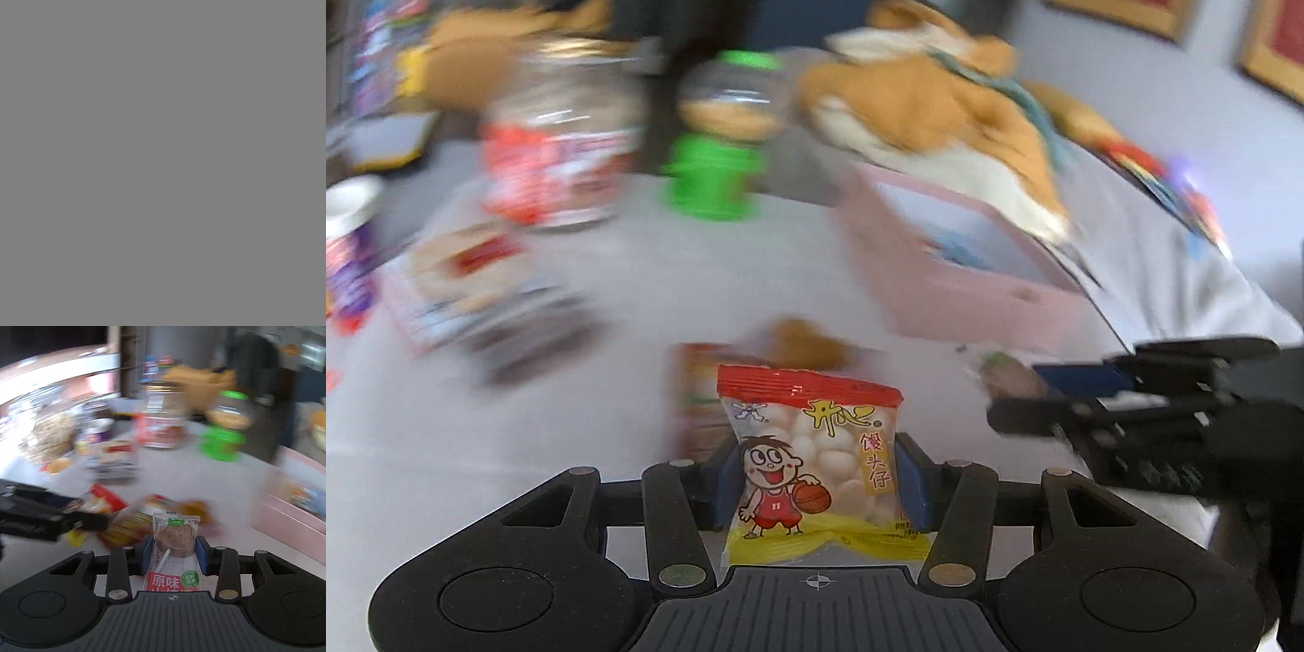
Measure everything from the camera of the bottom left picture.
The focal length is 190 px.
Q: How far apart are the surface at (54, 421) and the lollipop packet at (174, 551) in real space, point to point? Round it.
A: 31 in
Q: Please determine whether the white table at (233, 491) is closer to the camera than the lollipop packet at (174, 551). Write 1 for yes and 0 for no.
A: 0
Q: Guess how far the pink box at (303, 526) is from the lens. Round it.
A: 8 in
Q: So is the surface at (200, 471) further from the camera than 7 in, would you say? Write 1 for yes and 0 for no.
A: 1
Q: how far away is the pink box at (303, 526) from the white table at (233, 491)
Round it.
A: 6 in
